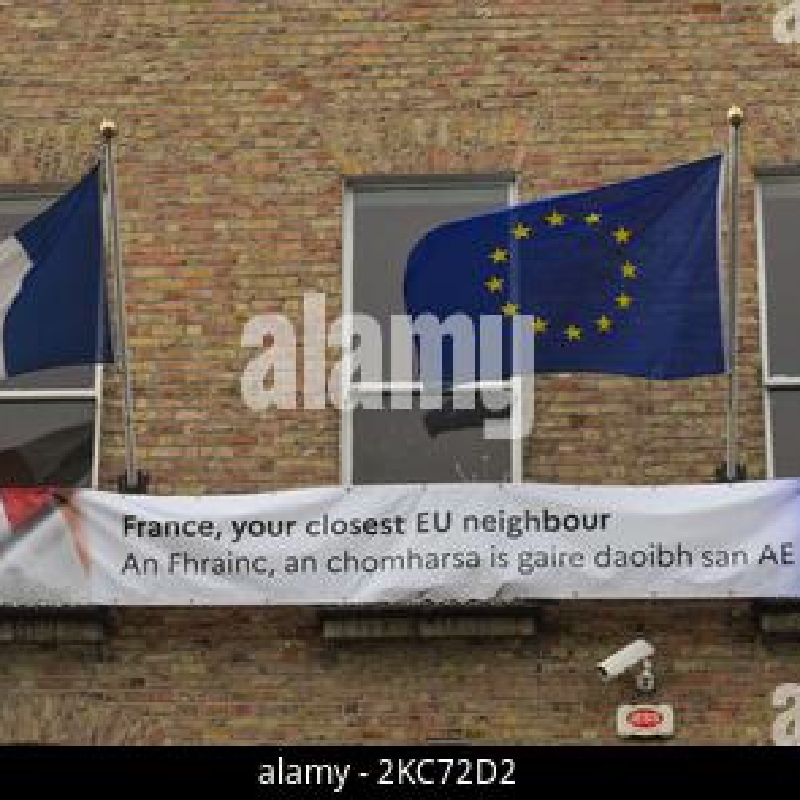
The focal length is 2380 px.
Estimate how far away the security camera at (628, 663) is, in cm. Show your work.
Edges: (595, 667), (653, 667)
Real size ≈ 31.9 cm
Size in the image = 653 - 595 = 58 px
Distance from the camera = focal length · real size / size in the image = 2380 · 31.9 / 58 = 1309.0 cm
